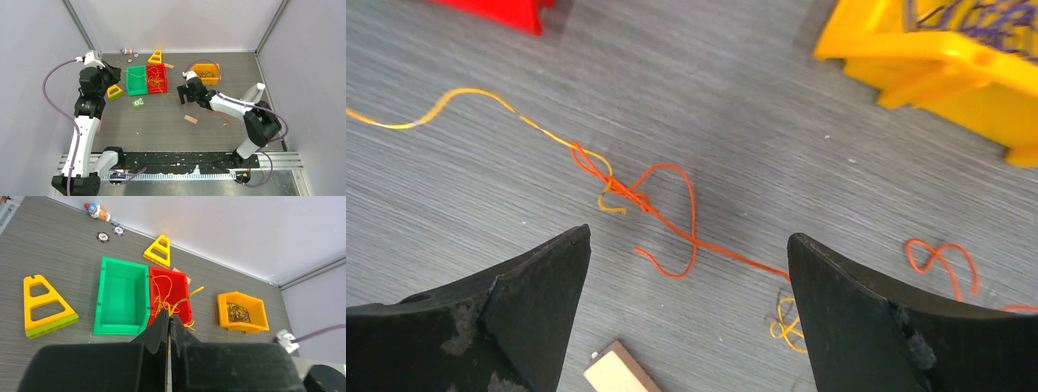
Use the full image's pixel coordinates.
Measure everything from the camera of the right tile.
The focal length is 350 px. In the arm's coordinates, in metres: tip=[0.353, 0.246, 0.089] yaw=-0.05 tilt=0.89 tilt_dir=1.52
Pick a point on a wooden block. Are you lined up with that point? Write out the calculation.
Wooden block: pixel (616, 371)
Spot straight below the gripper: (690, 225)
Gap right in the image ≈ -0.044 m
Gap up in the image ≈ -0.087 m
Image right, in the arm's axes = (cos(yaw), sin(yaw)) = (cos(-0.05), sin(-0.05)) = (0.999, -0.050)
Image up, in the arm's axes = (-sin(yaw), cos(yaw)) = (0.050, 0.999)
Move = gap right × image right + gap up × image up = -0.044 × (0.999, -0.050) + (-0.087) × (0.050, 0.999) = (-0.048, -0.085) m
Target = tip + move = (0.353, 0.246) + (-0.048, -0.085) = (0.305, 0.161) m
Distance to move = √((-0.048)² + (-0.085)²) = 0.098 m
Lined up (within 0.02 m)? 0.098 ≥ 0.02, so no
